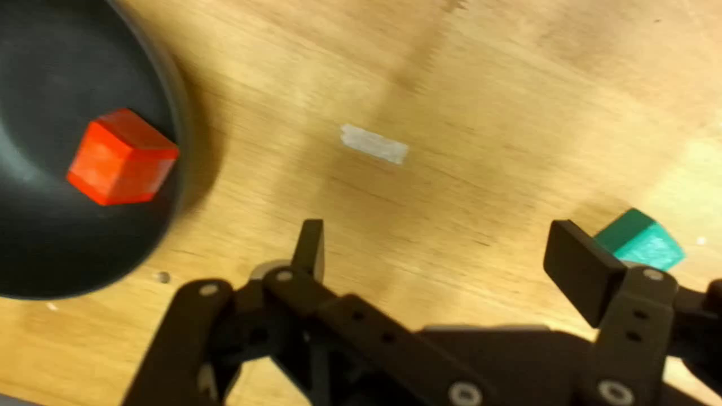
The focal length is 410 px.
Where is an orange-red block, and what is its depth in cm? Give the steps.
Location: (126, 155)
Edge pixels: (93, 199), (147, 123)
Size in pixels = sqrt((147 - 93)**2 + (199 - 123)**2) = 93 px
Physical size ~ 4.9 cm
Distance from the camera = focal length * physical size / size in pixels = 410 * 4.9 / 93 = 21.6 cm
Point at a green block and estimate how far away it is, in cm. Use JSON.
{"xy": [635, 238], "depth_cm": 25.1}
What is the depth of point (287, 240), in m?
0.272
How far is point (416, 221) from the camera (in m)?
0.266
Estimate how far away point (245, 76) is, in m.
0.236
